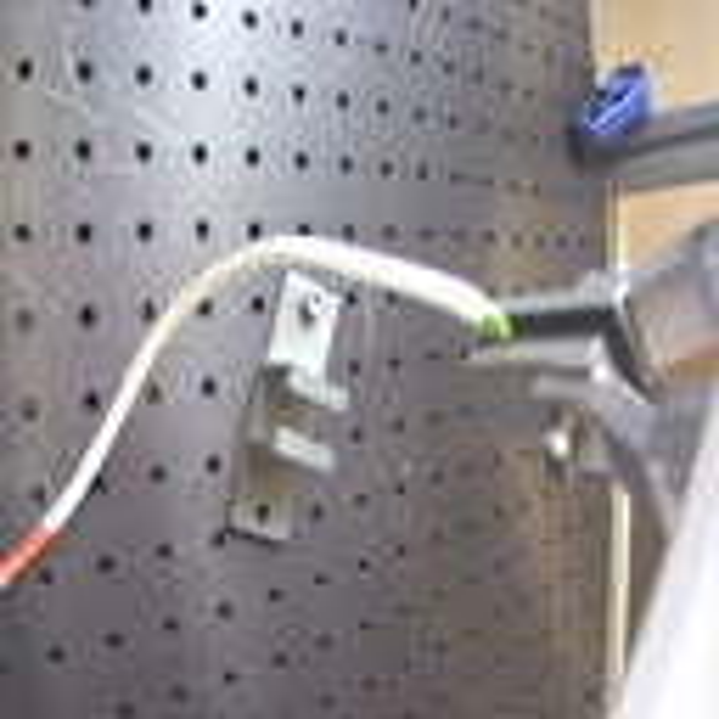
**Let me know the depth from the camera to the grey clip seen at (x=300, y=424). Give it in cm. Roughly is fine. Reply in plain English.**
In camera coordinates, the grey clip seen at (x=300, y=424) has a depth of 26 cm.

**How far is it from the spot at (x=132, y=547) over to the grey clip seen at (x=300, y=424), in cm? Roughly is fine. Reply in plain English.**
Between the spot at (x=132, y=547) and the grey clip seen at (x=300, y=424), the distance is 8 cm.

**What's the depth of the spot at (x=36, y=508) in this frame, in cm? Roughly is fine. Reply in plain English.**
From the viewpoint of this photo, the spot at (x=36, y=508) is 20 cm away.

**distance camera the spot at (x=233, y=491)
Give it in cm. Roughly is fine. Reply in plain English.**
In camera coordinates, the spot at (x=233, y=491) has a depth of 25 cm.

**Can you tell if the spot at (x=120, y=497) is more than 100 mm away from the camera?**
yes

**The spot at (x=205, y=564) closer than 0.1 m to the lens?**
no

